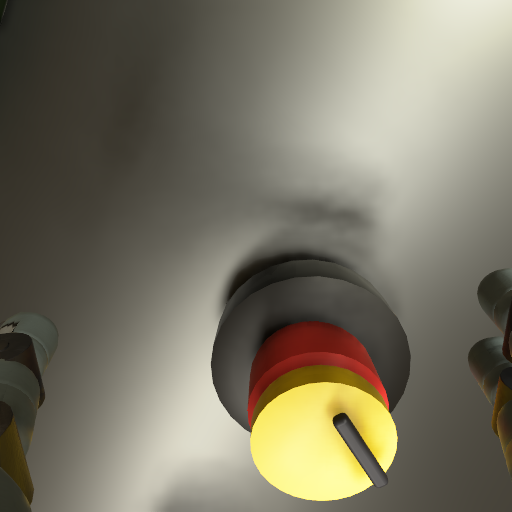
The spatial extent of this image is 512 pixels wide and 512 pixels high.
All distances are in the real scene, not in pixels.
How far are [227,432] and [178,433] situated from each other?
3.2 centimetres

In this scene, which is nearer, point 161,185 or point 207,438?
point 161,185

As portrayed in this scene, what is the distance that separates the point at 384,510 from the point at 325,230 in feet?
0.674

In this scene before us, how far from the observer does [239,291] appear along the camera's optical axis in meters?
0.214

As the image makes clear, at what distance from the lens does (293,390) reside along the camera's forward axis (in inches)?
5.83

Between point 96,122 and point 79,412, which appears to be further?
point 79,412

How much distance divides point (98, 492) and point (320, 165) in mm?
266

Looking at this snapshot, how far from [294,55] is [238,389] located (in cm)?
16.9

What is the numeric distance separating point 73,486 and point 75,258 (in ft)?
0.554

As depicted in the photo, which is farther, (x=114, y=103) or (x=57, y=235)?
(x=57, y=235)

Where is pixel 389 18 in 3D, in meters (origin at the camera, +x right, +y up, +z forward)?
(0.062, 0.110, 0.182)

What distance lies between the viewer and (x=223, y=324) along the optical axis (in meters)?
0.199

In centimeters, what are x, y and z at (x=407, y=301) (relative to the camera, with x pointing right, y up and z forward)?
(8.7, -2.6, 22.4)

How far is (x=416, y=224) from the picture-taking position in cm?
21.1

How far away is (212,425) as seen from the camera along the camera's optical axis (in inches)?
10.01

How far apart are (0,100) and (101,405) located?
185mm

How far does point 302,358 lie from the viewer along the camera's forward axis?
16.3cm

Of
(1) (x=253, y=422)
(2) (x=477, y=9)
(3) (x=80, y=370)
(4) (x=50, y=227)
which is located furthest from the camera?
(3) (x=80, y=370)

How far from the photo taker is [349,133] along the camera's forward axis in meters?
0.198

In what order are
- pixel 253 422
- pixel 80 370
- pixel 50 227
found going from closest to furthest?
pixel 253 422
pixel 50 227
pixel 80 370

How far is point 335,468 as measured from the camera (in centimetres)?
15.3

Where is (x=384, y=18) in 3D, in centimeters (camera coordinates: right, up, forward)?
(6.0, 11.0, 18.2)

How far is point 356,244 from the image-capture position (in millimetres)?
215
